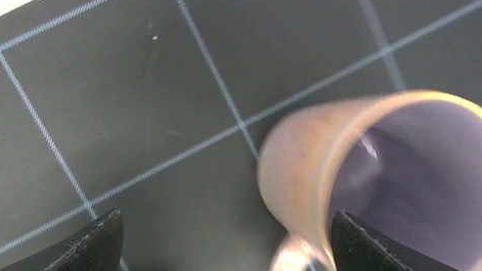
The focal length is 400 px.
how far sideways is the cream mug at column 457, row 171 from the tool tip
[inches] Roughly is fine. 4 inches to the right.
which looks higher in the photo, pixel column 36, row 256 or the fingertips The fingertips.
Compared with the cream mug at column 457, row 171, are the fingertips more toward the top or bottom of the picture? Bottom.
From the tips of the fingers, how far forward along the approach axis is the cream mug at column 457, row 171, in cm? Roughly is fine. 4 centimeters.
